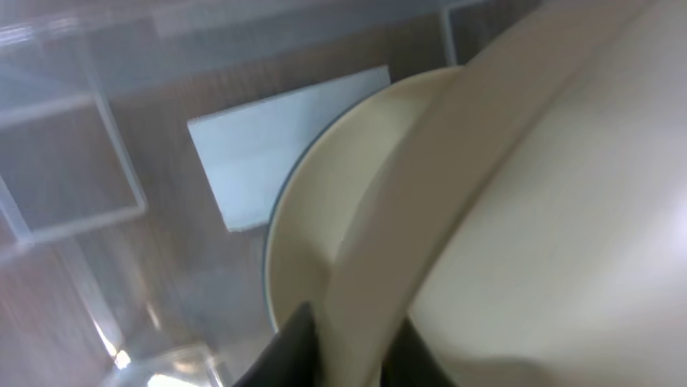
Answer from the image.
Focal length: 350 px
How far is the spot at pixel 327,141 from where the picture was taken? I need it in centimeters. Return JSON.

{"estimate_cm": 16.2}

How far is the spot at pixel 19,292 from where the picture was taken? I need it in centimeters. Return JSON.

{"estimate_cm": 21.7}

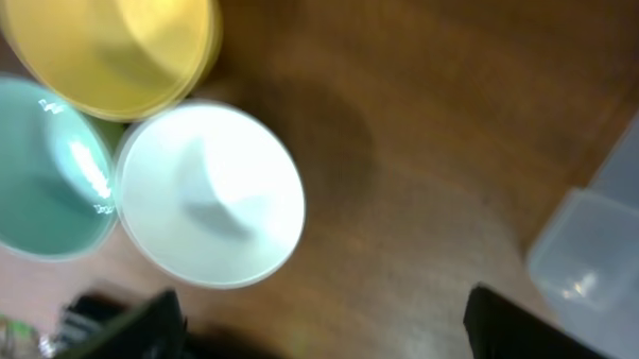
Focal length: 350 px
How far is the spot at pixel 527,28 from where the picture was taken? I need it in centimeters. Return JSON.

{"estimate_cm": 21.2}

How far is the spot at pixel 322,81 from where the picture was taken? I need it in centimeters. Return JSON.

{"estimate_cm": 23.6}

